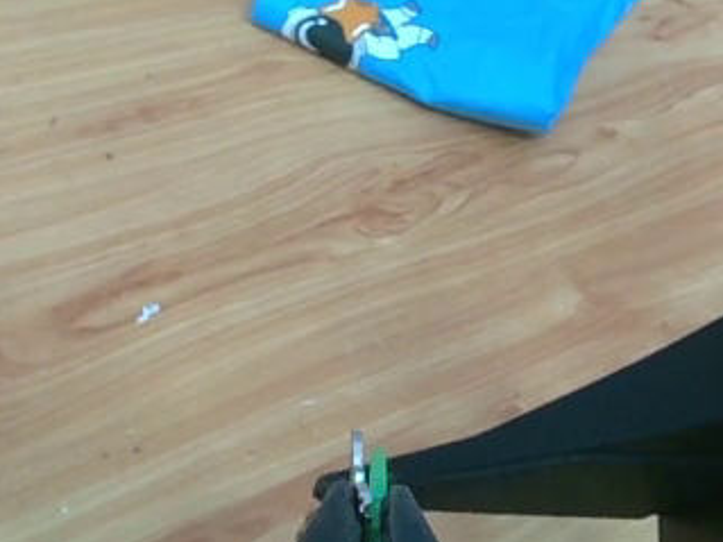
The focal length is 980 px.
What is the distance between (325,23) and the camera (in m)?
0.46

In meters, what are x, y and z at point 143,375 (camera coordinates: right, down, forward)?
(-0.076, 0.037, 0.343)

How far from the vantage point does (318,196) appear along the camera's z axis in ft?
1.37

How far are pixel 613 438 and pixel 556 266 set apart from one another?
0.28 metres

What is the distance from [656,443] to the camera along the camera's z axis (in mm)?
159

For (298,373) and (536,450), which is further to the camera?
(298,373)

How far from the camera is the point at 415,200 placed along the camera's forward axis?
1.416 ft

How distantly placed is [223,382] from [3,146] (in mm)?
128

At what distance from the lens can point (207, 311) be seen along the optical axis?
36.7 cm

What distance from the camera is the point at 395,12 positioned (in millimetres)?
480

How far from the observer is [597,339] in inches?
16.36

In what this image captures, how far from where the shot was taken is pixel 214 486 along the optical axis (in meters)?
0.33

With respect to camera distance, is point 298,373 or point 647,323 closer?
point 298,373

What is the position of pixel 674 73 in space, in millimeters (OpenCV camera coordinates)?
(171, -106, 547)

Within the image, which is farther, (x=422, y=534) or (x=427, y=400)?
(x=427, y=400)

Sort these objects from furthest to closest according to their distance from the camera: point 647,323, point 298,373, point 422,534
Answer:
point 647,323
point 298,373
point 422,534

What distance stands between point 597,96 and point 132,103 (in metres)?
0.24

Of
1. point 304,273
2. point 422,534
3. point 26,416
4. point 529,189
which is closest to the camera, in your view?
point 422,534

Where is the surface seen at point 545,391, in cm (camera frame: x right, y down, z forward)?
(7.4, 4.9, 39.2)

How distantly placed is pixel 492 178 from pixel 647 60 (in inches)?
5.93

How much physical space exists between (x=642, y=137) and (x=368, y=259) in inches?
7.26

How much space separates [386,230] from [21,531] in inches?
7.58

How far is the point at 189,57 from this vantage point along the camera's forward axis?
1.451 feet
